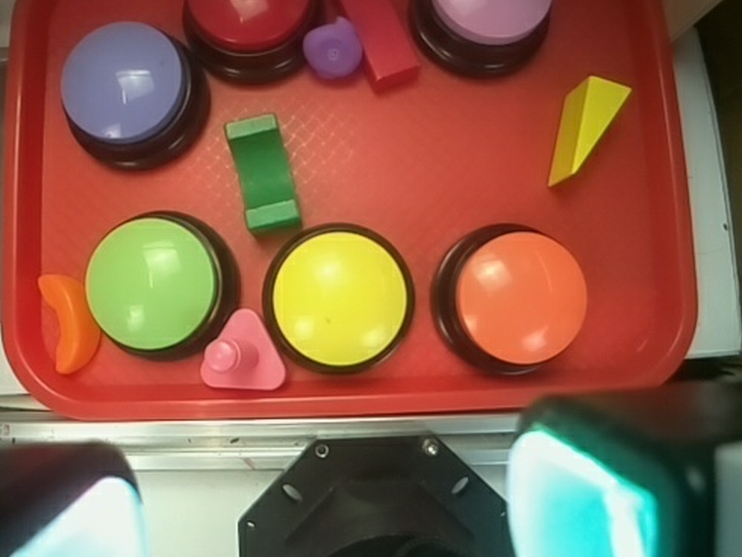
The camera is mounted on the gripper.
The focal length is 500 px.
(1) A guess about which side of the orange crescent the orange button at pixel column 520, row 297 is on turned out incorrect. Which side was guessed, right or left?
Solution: left
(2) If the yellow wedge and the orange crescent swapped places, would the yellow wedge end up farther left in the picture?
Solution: yes
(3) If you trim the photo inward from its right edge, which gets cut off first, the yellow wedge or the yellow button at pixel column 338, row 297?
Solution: the yellow wedge
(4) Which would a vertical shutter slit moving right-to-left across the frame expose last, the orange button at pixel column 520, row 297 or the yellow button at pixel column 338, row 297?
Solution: the yellow button
